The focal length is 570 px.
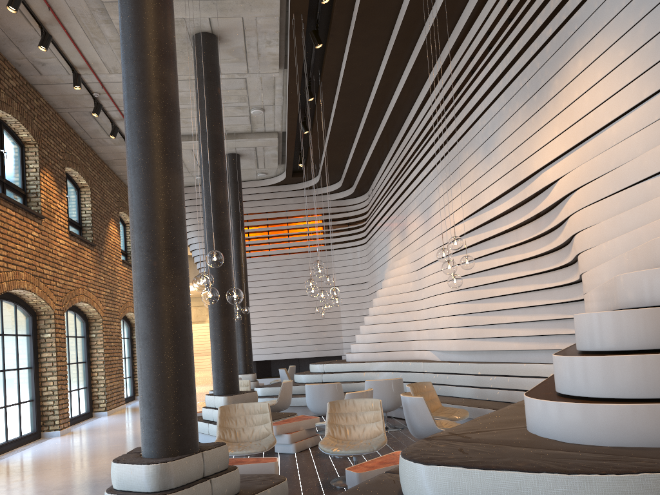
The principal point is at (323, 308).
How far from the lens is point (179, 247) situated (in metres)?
3.82

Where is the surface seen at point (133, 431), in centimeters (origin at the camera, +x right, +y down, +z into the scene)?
(-338, 218, 1009)

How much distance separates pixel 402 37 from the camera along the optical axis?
8055 mm

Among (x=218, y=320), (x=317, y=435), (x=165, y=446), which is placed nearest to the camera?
(x=165, y=446)

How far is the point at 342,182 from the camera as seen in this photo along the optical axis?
15397 mm

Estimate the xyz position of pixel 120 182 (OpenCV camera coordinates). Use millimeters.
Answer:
(-5541, -3443, 15495)

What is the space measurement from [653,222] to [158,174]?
315 cm

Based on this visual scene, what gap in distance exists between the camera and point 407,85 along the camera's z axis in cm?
923

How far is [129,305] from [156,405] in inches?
497

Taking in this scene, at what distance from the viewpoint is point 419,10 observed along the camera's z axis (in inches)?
292

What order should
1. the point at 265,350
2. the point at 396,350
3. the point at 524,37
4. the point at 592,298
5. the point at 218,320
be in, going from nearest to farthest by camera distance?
the point at 592,298 → the point at 524,37 → the point at 218,320 → the point at 396,350 → the point at 265,350

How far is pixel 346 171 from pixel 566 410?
500 inches

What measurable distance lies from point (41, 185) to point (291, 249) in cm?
762

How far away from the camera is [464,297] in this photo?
822 centimetres

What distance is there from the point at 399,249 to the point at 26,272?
22.4 feet

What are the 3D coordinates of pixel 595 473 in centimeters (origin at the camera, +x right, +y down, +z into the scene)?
(88, 53, 184)

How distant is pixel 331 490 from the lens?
5.28 meters

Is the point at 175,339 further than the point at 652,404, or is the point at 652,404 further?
the point at 175,339

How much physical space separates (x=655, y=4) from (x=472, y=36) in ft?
12.3

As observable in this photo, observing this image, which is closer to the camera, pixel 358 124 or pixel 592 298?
pixel 592 298

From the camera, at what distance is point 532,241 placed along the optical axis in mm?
6368

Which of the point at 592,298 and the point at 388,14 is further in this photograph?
the point at 388,14

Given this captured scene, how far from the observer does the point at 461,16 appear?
7.26 metres
